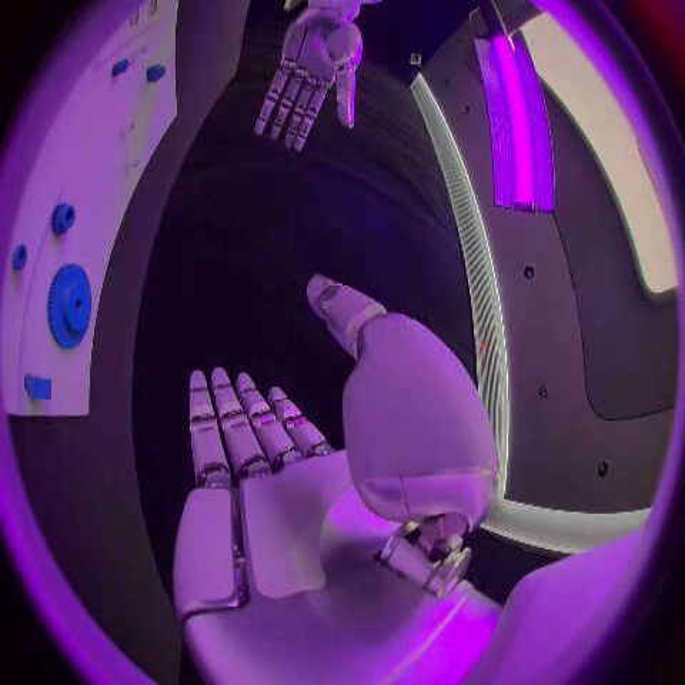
Tell me how far into the scene point <338, 274> sits, measured from the camera. A rough figure will do. Spell it out.
Seventy-three centimetres.
How far back is point <366, 184> relative to point <191, 171>, as seen by the camera? A rough figure will do. Spell it out.
Thirty-two centimetres.
Depth estimate for point <259, 233>, please. A rough figure will do. Spell it out.
Sixty-two centimetres.
How far back from the lens is point <366, 257>? A rough figure will do. Spell it out.
Seventy-nine centimetres.
Find which of point <468, 343> and point <274, 216> lies farther from the camera.
Point <468, 343>.
Distance between point <191, 171> and point <338, 274> please
A rough figure will do. Spell it out.
Seventy centimetres.
